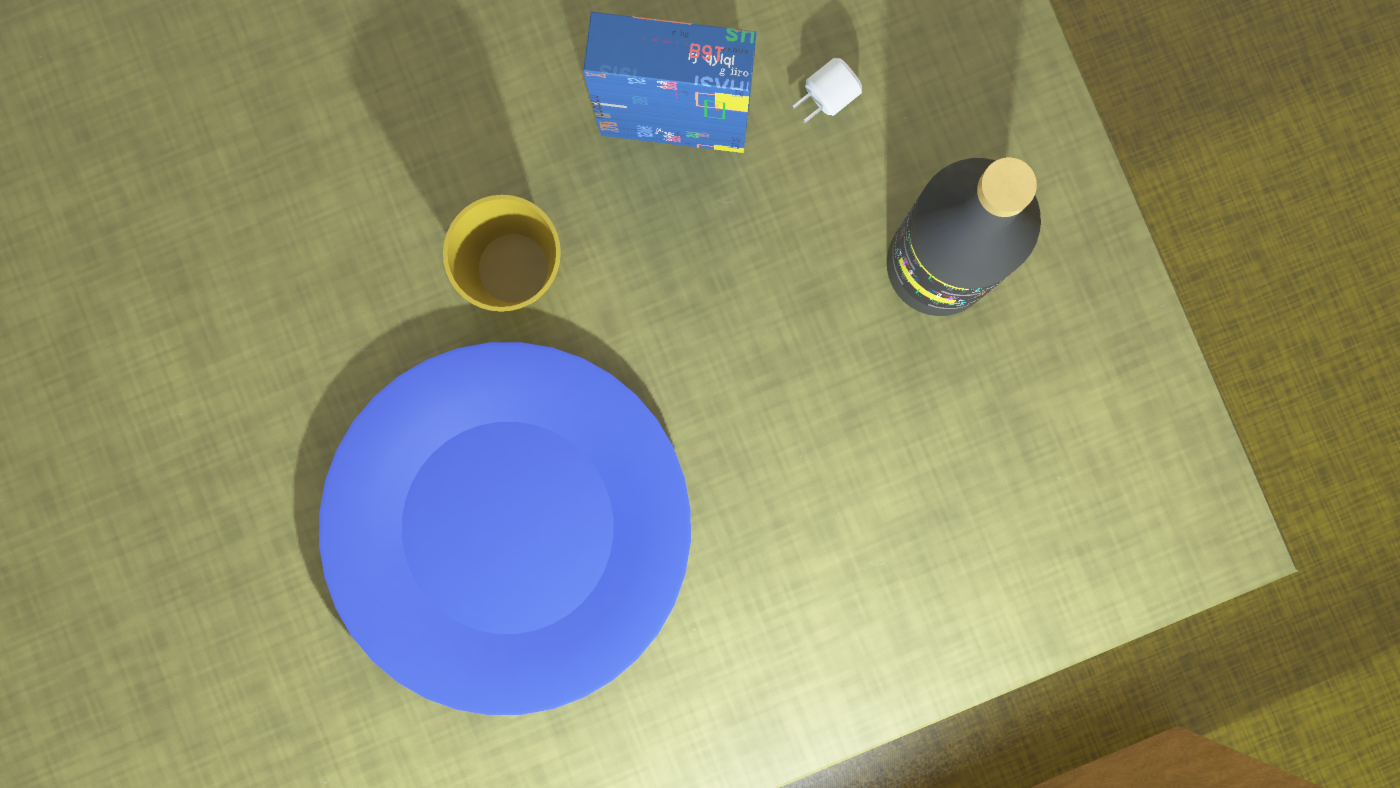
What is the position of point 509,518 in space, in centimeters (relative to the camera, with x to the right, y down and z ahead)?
(-13.3, 8.7, 129.4)

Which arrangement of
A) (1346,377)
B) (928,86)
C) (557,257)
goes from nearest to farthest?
(557,257) < (928,86) < (1346,377)

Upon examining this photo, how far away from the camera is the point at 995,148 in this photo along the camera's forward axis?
4.317 ft

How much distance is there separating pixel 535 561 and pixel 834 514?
0.695 ft

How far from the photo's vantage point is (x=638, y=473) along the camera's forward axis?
4.227ft

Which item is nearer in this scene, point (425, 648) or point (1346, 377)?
point (425, 648)

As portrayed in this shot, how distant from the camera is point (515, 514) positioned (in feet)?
4.247

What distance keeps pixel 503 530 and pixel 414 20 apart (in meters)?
0.370

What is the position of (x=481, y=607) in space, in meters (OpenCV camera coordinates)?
(-0.152, 0.149, 1.290)

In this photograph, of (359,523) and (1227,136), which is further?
(1227,136)

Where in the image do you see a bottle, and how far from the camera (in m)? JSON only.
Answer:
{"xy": [964, 234], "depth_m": 1.084}

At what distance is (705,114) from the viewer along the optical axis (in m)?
1.208

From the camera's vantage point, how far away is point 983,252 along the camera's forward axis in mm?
1092

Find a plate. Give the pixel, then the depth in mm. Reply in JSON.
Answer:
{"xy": [505, 528], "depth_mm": 1294}

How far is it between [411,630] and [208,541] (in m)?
0.158

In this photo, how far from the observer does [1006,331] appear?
51.44 inches

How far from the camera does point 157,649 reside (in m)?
1.293

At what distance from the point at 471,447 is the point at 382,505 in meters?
0.074

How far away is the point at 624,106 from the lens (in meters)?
1.213
